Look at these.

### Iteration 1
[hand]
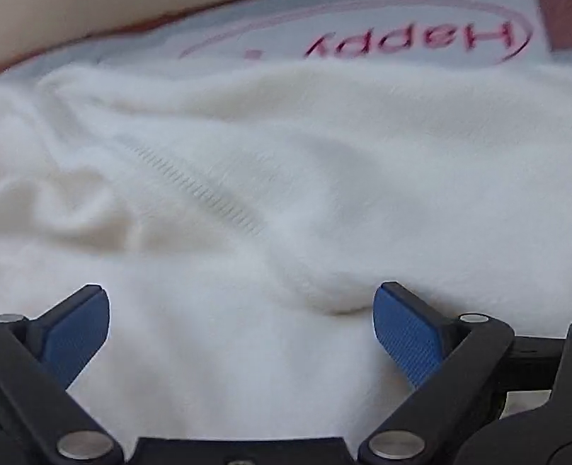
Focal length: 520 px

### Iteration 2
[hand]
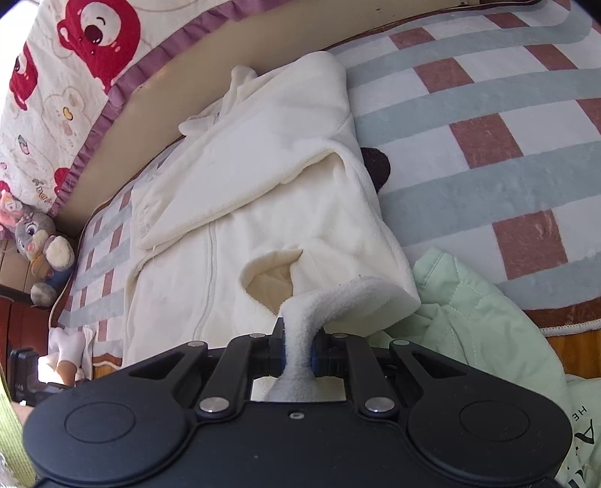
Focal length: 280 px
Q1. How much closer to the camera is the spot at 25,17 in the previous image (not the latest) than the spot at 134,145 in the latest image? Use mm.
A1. 158 mm

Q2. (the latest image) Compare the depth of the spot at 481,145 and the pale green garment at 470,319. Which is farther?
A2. The spot at 481,145

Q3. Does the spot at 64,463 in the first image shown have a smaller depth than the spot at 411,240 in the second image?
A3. Yes

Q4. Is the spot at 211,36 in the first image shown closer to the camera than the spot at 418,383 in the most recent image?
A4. No

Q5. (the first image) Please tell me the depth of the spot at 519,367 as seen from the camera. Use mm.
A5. 84 mm

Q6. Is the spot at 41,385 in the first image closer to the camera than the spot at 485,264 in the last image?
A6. Yes

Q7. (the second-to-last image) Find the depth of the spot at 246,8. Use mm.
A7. 378 mm

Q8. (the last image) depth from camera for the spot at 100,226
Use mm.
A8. 744 mm

